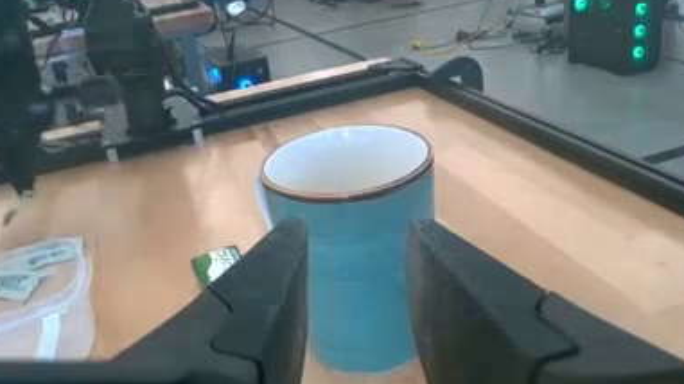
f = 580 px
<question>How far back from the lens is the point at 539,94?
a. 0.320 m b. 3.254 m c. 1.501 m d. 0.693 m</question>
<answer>b.</answer>
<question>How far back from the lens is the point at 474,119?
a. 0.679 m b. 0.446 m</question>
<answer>a.</answer>
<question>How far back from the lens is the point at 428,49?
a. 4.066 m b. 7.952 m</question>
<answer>a.</answer>
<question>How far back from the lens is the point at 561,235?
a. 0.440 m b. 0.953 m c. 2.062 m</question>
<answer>a.</answer>
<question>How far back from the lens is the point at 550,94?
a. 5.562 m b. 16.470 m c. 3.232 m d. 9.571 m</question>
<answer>c.</answer>
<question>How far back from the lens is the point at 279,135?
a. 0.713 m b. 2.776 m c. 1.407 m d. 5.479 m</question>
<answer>a.</answer>
